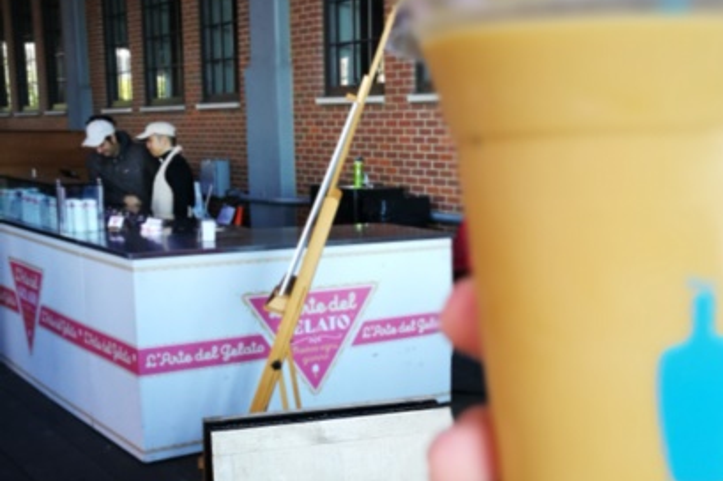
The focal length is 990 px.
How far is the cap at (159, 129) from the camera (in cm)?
650.0
